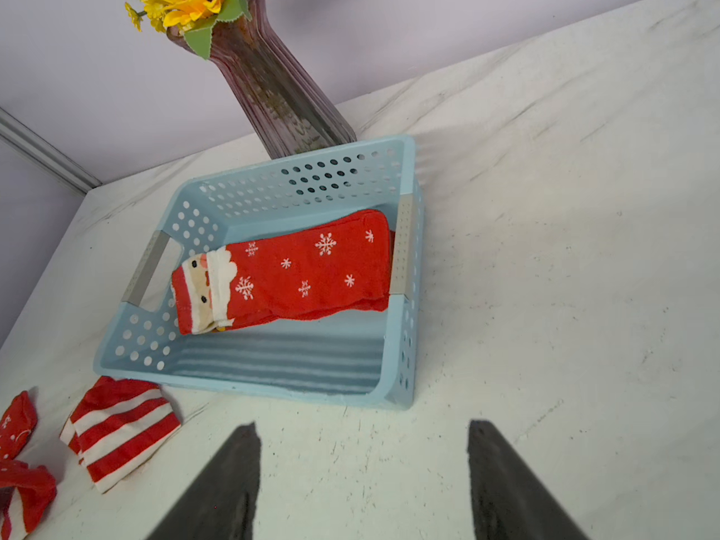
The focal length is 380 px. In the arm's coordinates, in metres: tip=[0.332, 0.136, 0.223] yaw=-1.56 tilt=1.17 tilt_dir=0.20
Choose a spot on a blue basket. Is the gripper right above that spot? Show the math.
Blue basket: at (341, 358)
Spot straight below the gripper: (490, 507)
Gap right in the image ≈ -0.106 m
Gap up in the image ≈ 0.104 m
Image right, in the arm's axes = (cos(yaw), sin(yaw)) = (cos(-1.56), sin(-1.56)) = (0.011, -1.000)
Image up, in the arm's axes = (-sin(yaw), cos(yaw)) = (1.000, 0.011)
Move = gap right * image right + gap up * image up = -0.106 * (0.011, -1.000) + 0.104 * (1.000, 0.011) = (0.103, 0.107) m
Target = tip + move = (0.332, 0.136) + (0.103, 0.107) = (0.435, 0.243) m
Length of the move = sqrt(0.103^2 + 0.107^2) = 0.149 m
Lined up (within 0.02 m)? 0.149 >= 0.02, so no
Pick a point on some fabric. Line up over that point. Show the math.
Fabric: at (122, 421)
Spot straight below the gripper: (490, 507)
Gap right in the image ≈ -0.324 m
Gap up in the image ≈ 0.068 m
Image right, in the arm's axes = (cos(yaw), sin(yaw)) = (cos(-1.56), sin(-1.56)) = (0.011, -1.000)
Image up, in the arm's axes = (-sin(yaw), cos(yaw)) = (1.000, 0.011)
Move = gap right * image right + gap up * image up = -0.324 * (0.011, -1.000) + 0.068 * (1.000, 0.011) = (0.064, 0.325) m
Target = tip + move = (0.332, 0.136) + (0.064, 0.325) = (0.396, 0.461) m
Length of the move = sqrt(0.064^2 + 0.325^2) = 0.331 m
Already lined up (within 0.02 m)? 0.331 >= 0.02, so no
